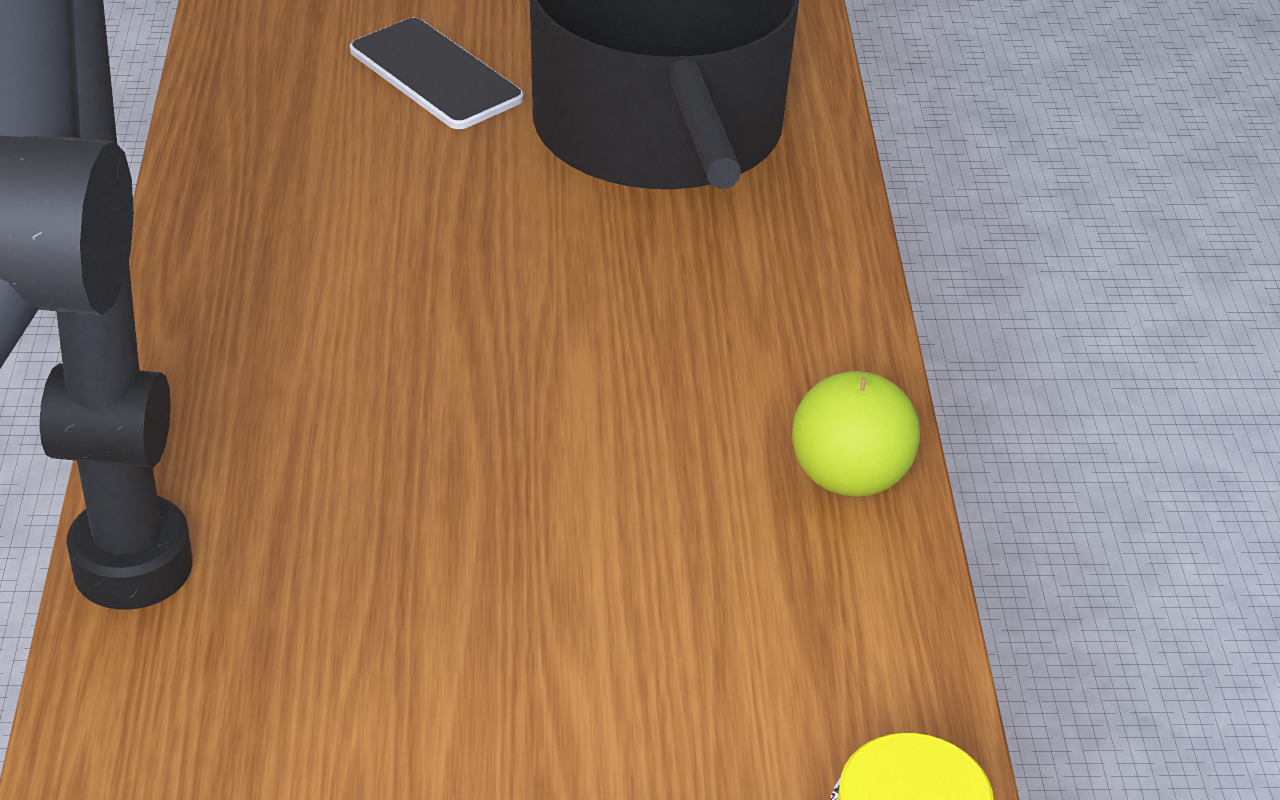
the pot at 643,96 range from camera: 1.49 m.
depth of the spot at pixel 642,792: 1.14 m.
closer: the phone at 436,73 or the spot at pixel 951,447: The phone at 436,73.
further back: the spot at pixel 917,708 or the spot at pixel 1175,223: The spot at pixel 1175,223.
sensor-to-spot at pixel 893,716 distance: 1.18 m.
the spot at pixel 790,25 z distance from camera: 1.52 m.
